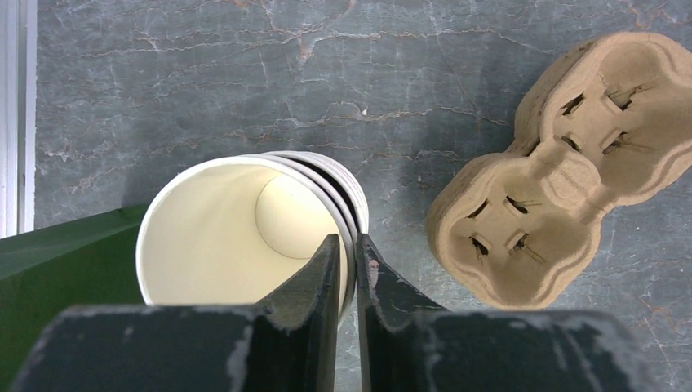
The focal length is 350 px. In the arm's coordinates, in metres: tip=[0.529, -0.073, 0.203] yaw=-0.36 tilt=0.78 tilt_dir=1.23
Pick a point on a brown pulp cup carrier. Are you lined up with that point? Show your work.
Brown pulp cup carrier: at (599, 151)
Going straight down, the gripper lands at: (352, 197)
Offset right in the image ≈ 0.200 m
Offset up in the image ≈ 0.041 m
Image right, in the arm's axes = (cos(yaw), sin(yaw)) = (cos(-0.36), sin(-0.36)) = (0.936, -0.352)
Image up, in the arm's axes = (-sin(yaw), cos(yaw)) = (0.352, 0.936)
Move = offset right * image right + offset up * image up = 0.200 * (0.936, -0.352) + 0.041 * (0.352, 0.936) = (0.202, -0.032) m
Target = tip + move = (0.529, -0.073) + (0.202, -0.032) = (0.731, -0.105) m
Distance to move = sqrt(0.202^2 + (-0.032)^2) = 0.205 m
Lined up (within 0.02 m)? 0.205 >= 0.02, so no
